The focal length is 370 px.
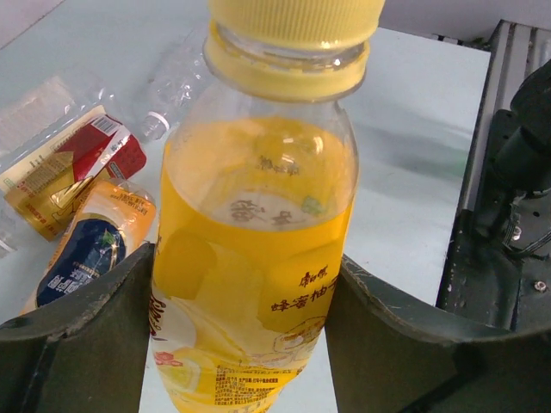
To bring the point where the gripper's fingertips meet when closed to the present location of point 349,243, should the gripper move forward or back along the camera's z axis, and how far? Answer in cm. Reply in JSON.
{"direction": "forward", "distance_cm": 24.4}

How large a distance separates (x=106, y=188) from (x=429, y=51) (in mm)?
499

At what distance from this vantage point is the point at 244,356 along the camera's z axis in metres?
0.120

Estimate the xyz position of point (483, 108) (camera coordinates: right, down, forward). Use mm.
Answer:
(273, -129, 506)

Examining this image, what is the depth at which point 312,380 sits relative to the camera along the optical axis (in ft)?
1.051

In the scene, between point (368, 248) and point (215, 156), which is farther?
point (368, 248)

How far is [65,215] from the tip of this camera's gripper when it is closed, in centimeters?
28.9

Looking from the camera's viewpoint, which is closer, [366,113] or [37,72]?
[366,113]

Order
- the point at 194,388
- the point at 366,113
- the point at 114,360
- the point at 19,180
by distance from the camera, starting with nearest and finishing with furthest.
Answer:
the point at 114,360 < the point at 194,388 < the point at 19,180 < the point at 366,113

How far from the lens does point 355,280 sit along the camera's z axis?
10.3cm

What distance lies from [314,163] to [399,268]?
31.9 cm

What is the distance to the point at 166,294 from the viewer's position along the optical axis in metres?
0.111

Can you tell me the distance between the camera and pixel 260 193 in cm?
9.1

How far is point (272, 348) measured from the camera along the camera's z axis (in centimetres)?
11.9

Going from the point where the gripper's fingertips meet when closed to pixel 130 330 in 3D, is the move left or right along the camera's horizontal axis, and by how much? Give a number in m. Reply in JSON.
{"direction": "left", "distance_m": 0.025}

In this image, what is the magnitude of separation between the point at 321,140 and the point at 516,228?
387 millimetres

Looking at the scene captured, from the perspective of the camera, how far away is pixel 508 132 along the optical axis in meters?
0.467

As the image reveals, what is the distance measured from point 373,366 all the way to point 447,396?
0.026 m

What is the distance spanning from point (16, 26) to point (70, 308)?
2.389 feet

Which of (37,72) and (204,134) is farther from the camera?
(37,72)

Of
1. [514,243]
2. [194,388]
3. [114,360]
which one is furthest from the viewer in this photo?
[514,243]

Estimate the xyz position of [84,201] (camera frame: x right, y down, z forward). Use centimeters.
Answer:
(-18.4, -0.5, 34.2)

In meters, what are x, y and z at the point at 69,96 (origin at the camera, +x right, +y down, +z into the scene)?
(-0.240, -0.128, 0.412)

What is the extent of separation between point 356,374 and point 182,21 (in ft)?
2.100

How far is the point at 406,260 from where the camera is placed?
0.385 meters

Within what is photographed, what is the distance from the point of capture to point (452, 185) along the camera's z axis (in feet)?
1.434

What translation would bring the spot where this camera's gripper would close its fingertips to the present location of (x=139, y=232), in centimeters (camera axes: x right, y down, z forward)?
(-12.0, 0.8, 20.6)
